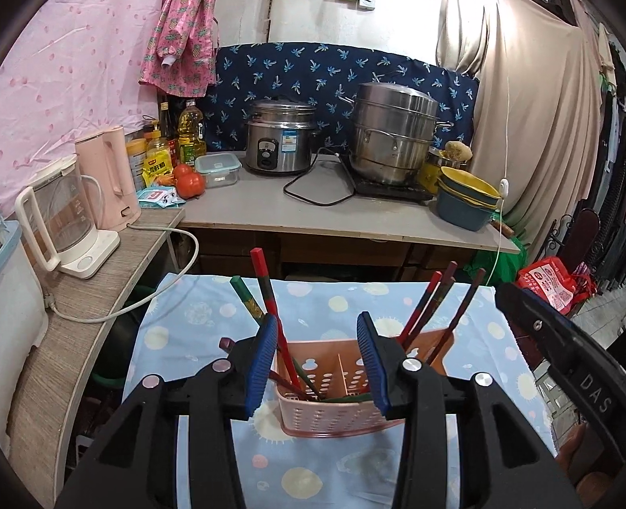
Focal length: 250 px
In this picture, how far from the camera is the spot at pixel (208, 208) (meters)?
In this image, the depth of the spot at pixel (208, 208) is roughly 0.62 m.
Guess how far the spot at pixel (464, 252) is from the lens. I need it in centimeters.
The estimated depth of the spot at pixel (464, 252) from the camera is 79 cm.
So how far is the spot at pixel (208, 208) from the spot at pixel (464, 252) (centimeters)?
The 3D distance between the spot at pixel (208, 208) and the spot at pixel (464, 252) comes to 87 cm.
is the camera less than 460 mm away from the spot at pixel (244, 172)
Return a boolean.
false
